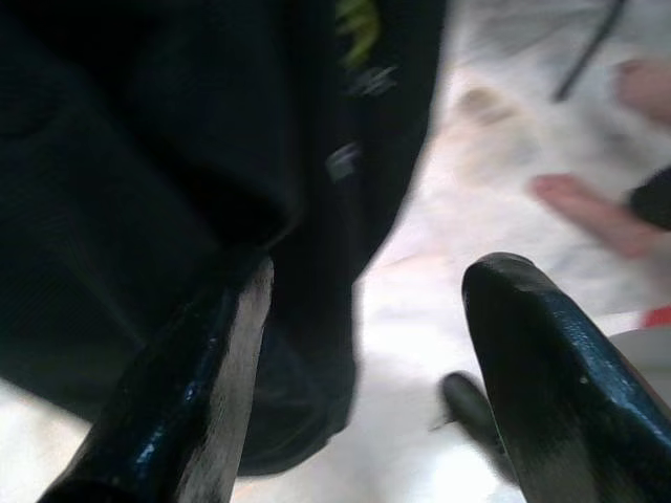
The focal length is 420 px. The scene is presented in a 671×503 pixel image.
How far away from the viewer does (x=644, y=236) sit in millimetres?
771

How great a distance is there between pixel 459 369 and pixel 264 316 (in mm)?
633

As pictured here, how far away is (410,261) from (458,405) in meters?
0.244

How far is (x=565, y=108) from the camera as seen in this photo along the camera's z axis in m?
0.845

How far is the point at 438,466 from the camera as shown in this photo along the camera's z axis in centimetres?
60.9

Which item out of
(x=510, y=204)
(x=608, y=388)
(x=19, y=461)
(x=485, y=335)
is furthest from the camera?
(x=510, y=204)

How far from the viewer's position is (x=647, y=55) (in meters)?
0.890

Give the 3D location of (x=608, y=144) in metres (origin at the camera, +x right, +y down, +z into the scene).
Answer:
(0.554, -0.230, 0.836)

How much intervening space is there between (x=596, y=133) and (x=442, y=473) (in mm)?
715

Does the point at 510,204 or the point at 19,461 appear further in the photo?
the point at 510,204

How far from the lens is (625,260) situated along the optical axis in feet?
2.596

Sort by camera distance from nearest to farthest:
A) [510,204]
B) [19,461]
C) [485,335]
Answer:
[485,335]
[19,461]
[510,204]

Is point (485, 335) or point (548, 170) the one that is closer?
point (485, 335)

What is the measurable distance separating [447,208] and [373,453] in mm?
439

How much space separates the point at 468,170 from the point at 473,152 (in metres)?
0.040

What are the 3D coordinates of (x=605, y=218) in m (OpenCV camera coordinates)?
(0.504, -0.073, 0.770)

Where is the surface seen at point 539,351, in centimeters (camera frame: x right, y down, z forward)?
(3.3, 1.5, 6.6)

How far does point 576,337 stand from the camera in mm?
63

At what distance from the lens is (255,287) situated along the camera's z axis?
8.3cm

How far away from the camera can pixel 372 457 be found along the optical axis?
609 millimetres

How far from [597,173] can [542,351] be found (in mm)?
915

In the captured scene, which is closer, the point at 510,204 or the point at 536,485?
the point at 536,485

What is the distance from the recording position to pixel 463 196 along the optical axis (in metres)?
0.790
